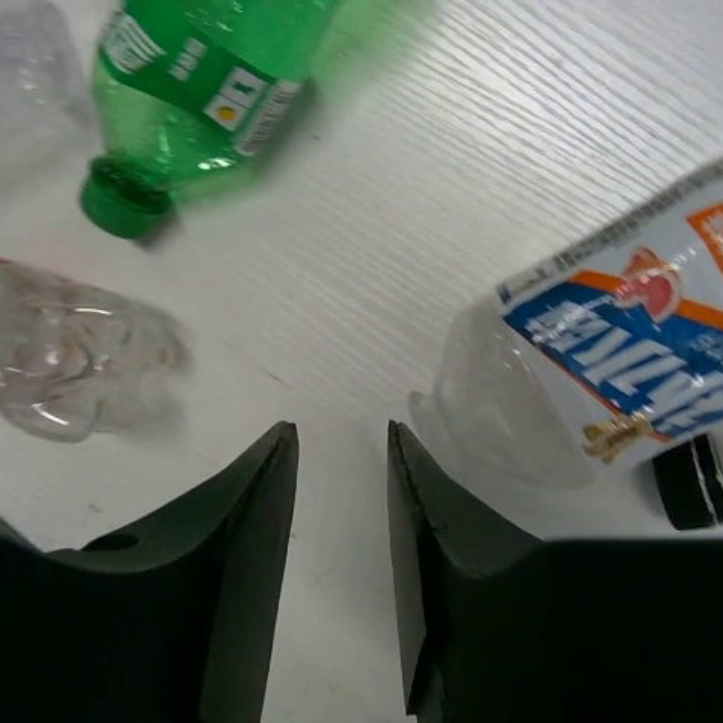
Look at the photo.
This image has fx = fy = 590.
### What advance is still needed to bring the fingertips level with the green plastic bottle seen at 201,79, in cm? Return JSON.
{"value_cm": 10.4}

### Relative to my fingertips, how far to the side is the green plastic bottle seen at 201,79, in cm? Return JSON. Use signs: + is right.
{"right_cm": -4.6}

